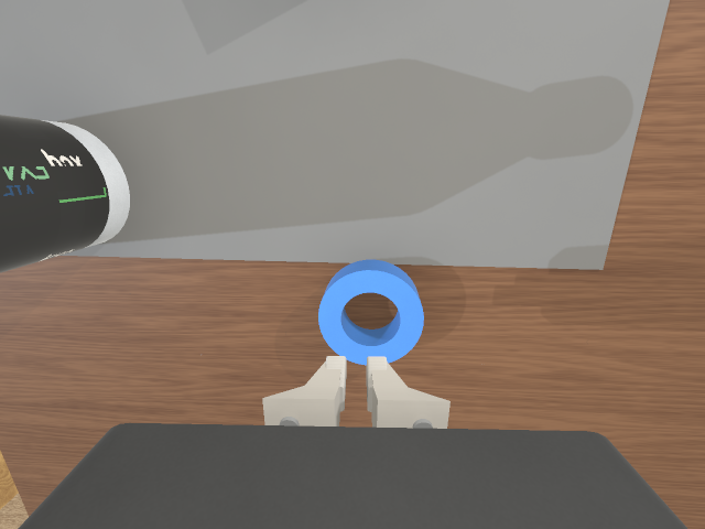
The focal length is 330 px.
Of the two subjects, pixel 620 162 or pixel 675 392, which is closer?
pixel 620 162

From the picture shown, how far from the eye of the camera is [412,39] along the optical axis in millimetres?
151

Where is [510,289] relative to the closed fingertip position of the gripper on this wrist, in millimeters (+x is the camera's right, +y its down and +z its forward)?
(88, -28, 52)

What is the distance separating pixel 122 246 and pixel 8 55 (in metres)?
0.107

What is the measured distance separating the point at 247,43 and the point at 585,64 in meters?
0.158

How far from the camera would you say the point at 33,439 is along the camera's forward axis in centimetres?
24.9

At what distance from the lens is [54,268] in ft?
0.667

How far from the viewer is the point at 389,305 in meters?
0.194

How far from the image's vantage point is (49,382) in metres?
0.231

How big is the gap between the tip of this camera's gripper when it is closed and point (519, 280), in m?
0.110

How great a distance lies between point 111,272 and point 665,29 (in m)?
0.313

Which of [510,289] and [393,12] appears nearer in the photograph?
[393,12]

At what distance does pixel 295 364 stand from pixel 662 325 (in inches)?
8.53

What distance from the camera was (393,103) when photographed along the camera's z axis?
16.0 centimetres

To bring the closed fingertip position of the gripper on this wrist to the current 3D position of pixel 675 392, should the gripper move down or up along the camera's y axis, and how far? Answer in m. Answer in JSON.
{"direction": "down", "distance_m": 0.035}

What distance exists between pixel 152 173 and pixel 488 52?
0.182 m

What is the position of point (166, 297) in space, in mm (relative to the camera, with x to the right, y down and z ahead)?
(-116, 20, 203)

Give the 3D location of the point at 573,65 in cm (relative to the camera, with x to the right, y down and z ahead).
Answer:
(10.2, -9.1, 15.0)

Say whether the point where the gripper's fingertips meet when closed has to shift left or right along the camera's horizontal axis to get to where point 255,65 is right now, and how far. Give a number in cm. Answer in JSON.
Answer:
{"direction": "left", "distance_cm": 4.9}

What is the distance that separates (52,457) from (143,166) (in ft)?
0.813

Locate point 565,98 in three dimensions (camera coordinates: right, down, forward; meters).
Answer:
(0.101, -0.078, 0.154)

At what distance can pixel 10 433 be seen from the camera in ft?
0.817

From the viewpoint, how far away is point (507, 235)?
0.574 feet

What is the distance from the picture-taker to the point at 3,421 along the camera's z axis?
246mm
